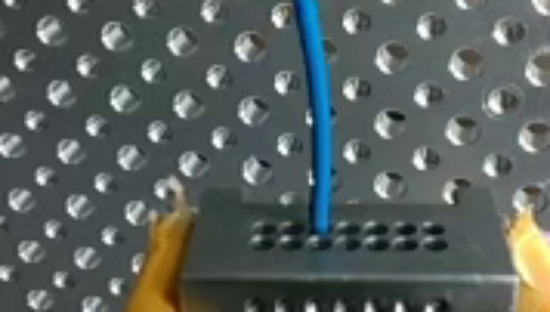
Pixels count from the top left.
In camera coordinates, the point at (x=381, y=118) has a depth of two hundred sixty-three millimetres.
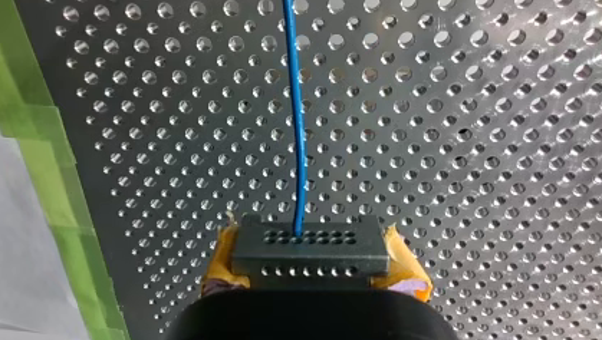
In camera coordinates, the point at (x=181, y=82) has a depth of two hundred eighty-two millimetres.
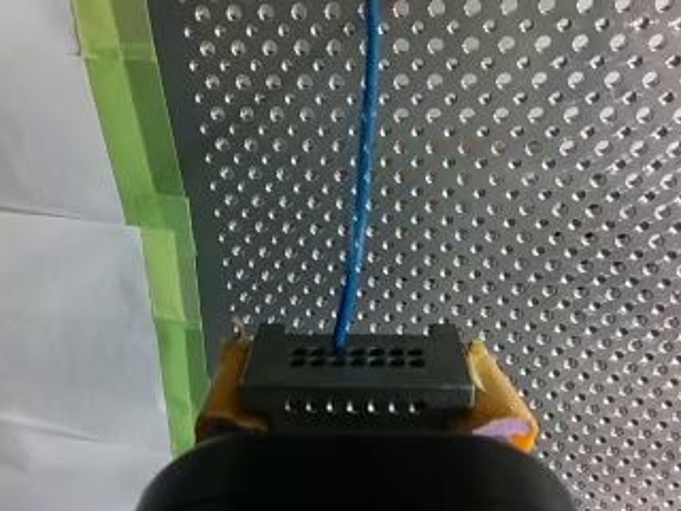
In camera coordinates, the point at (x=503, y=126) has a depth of three hundred ninety millimetres.
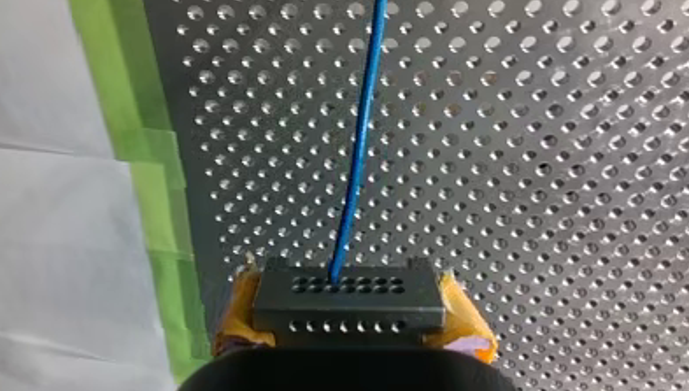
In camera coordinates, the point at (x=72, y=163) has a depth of four hundred six millimetres.
